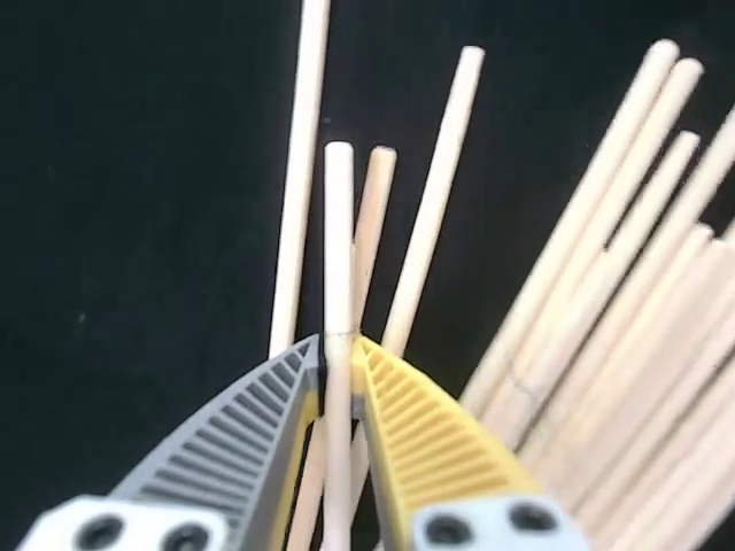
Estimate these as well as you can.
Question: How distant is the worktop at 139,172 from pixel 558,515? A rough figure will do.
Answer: 11cm

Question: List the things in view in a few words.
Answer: Wooden sticks, gripper fingers, dark surface

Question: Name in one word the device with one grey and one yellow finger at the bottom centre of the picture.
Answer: Gripper

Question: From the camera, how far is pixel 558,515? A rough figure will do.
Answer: 7cm

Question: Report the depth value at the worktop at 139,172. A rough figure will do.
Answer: 13cm

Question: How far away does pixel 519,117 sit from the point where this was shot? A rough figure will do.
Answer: 12cm

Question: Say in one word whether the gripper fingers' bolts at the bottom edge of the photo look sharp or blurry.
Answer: Blurry

